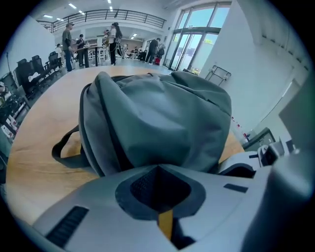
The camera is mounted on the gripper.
### Measure how far the point at x=220, y=85 and the point at x=216, y=74 are from each other. [m] Format: JSON
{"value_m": 0.38}

### What's the camera depth reading for the point at x=216, y=74? [m] Format: JSON
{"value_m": 1.59}

### Check whether the distance from the camera to the point at x=220, y=85 exceeds 1 m. Format: JSON
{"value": true}

### In this picture, how far from the camera is the point at x=195, y=66? [m] Format: JSON
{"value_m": 2.49}

### How distant is the point at x=204, y=78 from the point at x=195, y=66? [m] Format: JSON
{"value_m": 1.11}

### distance camera the point at x=204, y=78
[m] Format: JSON
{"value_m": 1.99}

